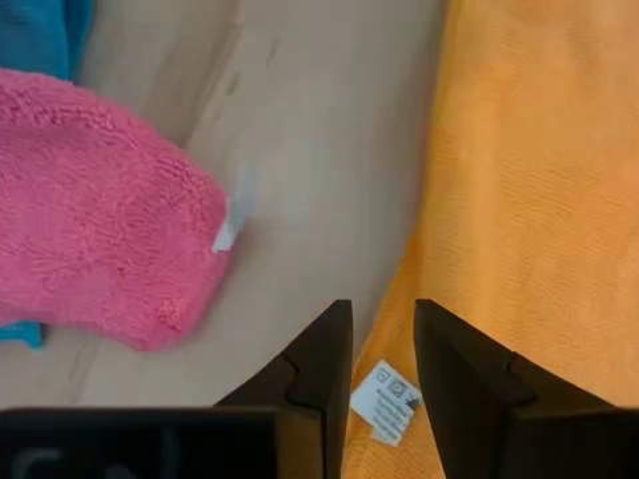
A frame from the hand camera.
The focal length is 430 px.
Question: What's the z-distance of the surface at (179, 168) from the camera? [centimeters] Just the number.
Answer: 15.5

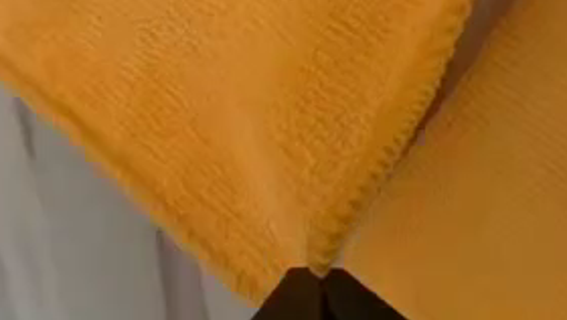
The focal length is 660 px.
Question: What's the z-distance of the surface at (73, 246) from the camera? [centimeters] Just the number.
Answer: 19.8

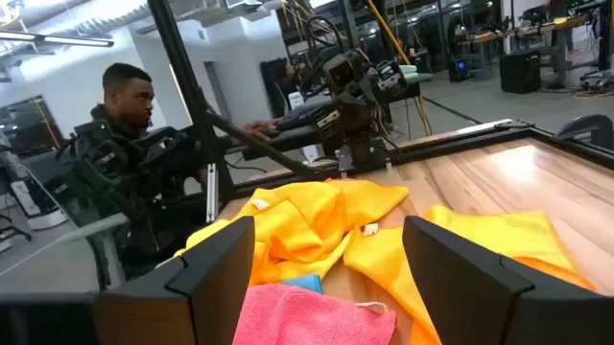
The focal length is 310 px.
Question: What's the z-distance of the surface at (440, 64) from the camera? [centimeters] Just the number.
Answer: 491.0

